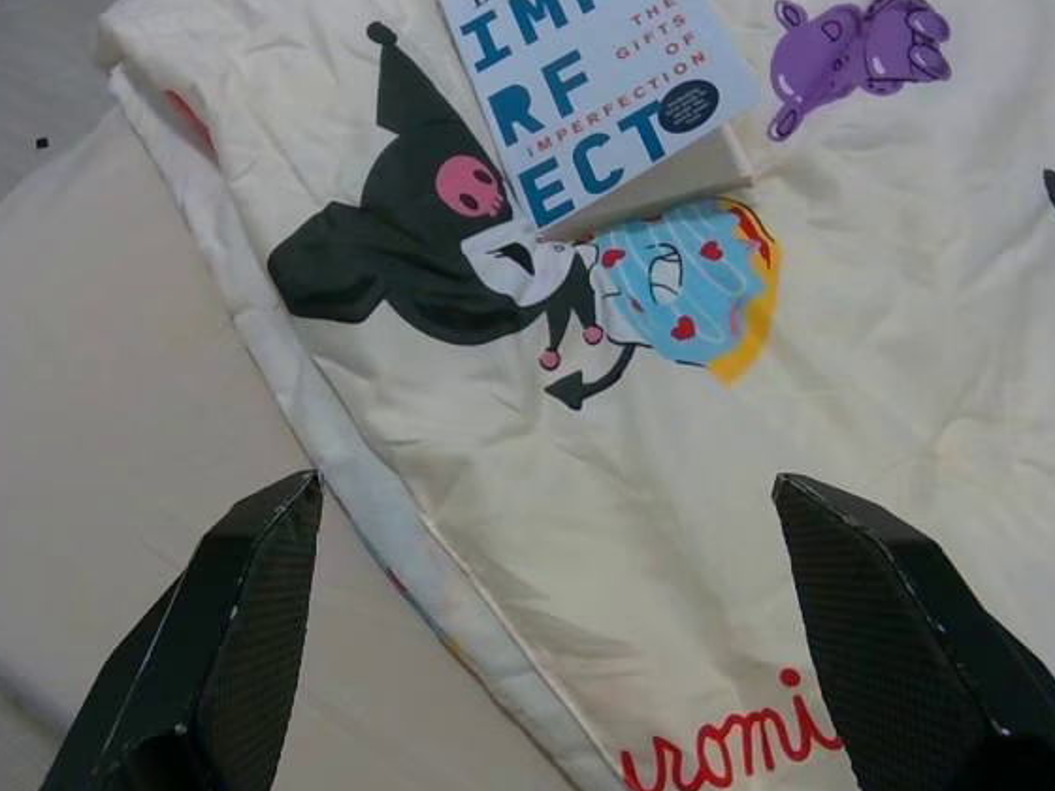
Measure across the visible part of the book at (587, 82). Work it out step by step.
Physical size ≈ 14.0 cm
Endpoints: (488, 121), (725, 29)
Size in pixels = √((725 - 488)² + (121 - 29)²) = 254 px
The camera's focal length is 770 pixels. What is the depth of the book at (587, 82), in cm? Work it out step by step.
Depth = focal length · physical size / size in pixels = 770 · 14.0 / 254 = 42.4 cm
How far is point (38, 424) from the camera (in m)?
0.406
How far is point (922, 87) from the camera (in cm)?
43.7
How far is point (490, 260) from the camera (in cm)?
38.7
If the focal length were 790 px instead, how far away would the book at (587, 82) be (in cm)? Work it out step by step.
Depth = focal length · physical size / size in pixels = 790 · 14.0 / 254 = 43.5 cm
